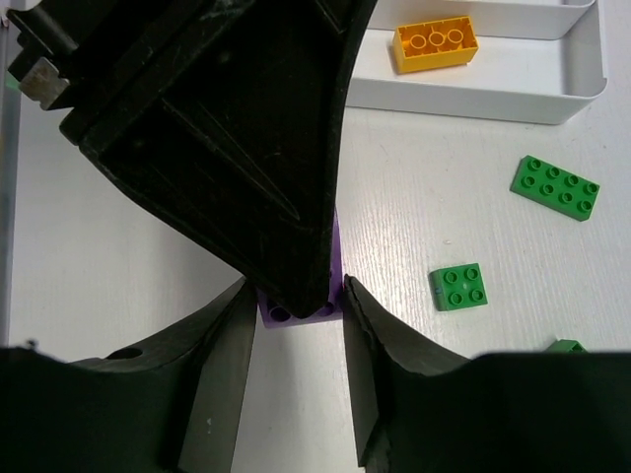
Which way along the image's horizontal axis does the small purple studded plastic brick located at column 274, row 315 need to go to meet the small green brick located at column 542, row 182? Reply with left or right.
right

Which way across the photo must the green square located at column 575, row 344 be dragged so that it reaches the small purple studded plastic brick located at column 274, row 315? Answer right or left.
left

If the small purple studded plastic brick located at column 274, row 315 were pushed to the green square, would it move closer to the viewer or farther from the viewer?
farther

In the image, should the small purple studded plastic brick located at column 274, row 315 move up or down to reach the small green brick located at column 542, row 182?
up

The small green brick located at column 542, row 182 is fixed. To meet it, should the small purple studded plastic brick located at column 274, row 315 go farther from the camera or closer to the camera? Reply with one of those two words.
farther

